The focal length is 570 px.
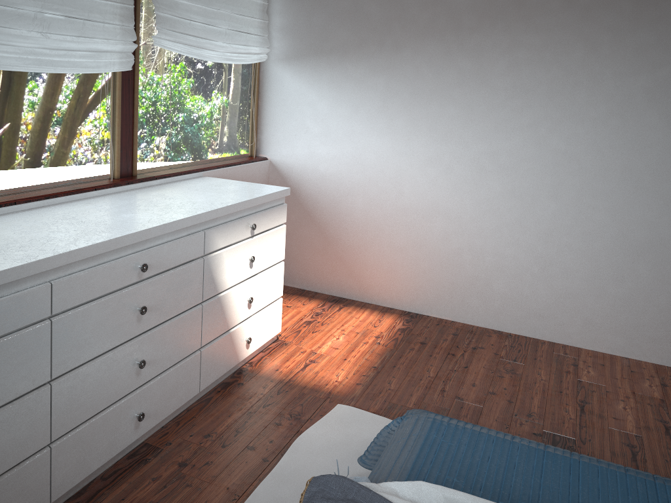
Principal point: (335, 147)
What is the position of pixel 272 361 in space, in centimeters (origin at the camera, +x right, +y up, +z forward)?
(-33, -112, 300)

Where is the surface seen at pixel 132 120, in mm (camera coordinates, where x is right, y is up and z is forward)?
(-1069, 145, 3003)

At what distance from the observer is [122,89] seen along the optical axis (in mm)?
2920

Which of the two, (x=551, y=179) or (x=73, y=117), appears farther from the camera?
(x=551, y=179)

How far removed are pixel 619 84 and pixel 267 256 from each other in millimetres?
2168

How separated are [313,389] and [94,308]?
1244 millimetres

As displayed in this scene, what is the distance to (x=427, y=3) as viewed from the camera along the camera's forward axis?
3598 millimetres

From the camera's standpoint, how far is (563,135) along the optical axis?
10.9ft

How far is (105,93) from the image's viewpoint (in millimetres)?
2802

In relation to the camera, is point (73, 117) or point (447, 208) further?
point (447, 208)

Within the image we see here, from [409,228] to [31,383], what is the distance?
8.09 feet

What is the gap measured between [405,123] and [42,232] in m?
2.30

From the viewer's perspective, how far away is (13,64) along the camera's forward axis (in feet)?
7.45

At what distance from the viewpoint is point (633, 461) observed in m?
2.33

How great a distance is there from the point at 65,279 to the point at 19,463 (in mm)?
560

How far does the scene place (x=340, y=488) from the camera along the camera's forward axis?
1462 mm

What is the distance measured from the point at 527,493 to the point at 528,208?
78.2 inches

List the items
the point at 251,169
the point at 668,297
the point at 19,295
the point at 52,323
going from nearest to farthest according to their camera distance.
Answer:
the point at 19,295 → the point at 52,323 → the point at 668,297 → the point at 251,169

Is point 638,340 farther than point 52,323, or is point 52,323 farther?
point 638,340

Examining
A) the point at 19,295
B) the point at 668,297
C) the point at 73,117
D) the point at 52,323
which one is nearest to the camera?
the point at 19,295

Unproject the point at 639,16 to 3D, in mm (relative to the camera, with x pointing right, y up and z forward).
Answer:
(1669, 723, 3136)

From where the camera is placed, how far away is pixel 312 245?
13.3 feet

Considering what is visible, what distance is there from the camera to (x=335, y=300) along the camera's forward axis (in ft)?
12.9
